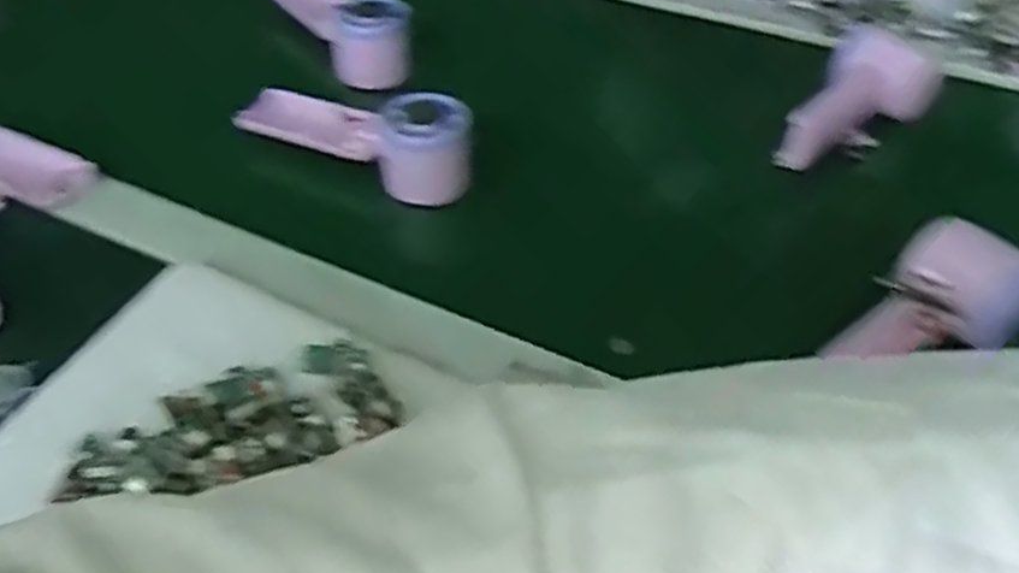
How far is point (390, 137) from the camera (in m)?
0.57
